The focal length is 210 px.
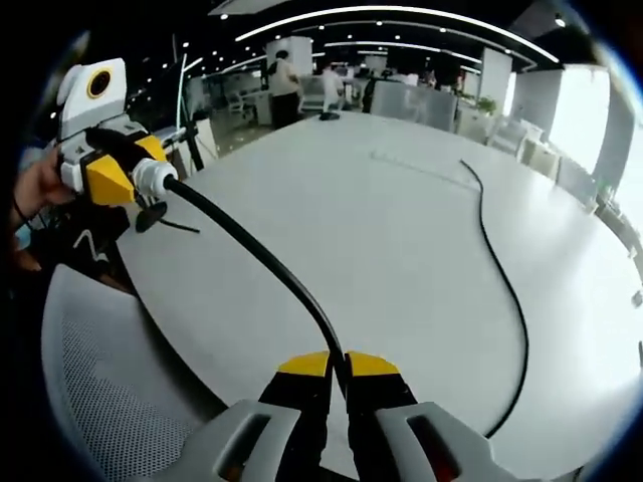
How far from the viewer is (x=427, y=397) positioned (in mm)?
156

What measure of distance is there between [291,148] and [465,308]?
603 millimetres

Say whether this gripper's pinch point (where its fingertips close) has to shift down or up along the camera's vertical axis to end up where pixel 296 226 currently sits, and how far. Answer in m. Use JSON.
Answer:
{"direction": "up", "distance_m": 0.099}

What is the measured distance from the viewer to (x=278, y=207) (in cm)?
37.0

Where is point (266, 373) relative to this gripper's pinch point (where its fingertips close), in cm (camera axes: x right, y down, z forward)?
(-6.9, 6.3, 5.6)

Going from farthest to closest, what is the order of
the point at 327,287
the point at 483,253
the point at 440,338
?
the point at 483,253
the point at 327,287
the point at 440,338

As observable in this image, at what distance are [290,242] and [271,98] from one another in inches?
146.91

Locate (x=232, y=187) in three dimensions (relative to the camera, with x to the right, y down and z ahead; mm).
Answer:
(-227, -144, 437)

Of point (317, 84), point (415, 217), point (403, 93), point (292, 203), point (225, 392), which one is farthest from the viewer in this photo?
point (317, 84)

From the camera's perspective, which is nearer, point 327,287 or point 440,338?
point 440,338

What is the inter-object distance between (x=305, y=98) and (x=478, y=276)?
3.155 meters

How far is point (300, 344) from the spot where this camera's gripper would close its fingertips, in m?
0.094

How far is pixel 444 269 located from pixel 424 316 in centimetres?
8.3

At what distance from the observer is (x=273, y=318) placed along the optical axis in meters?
0.225

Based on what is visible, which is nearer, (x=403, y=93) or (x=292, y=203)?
(x=292, y=203)

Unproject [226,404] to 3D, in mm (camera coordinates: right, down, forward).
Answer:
(-106, 156, 153)

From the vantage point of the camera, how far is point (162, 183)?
0.084 meters

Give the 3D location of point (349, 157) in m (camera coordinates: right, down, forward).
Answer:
(0.047, -0.243, 0.521)

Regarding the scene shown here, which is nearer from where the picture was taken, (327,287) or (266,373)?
(266,373)

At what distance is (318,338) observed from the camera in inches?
8.19

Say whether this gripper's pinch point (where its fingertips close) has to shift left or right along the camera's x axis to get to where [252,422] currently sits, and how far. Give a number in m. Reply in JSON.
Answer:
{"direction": "left", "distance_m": 0.028}

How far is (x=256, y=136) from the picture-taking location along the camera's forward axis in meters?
3.064

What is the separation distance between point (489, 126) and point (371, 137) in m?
2.932

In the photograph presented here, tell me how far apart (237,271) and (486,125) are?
3.513m

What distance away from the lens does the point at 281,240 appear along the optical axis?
1.021 ft

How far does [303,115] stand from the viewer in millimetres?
2849

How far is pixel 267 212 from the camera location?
0.360 meters
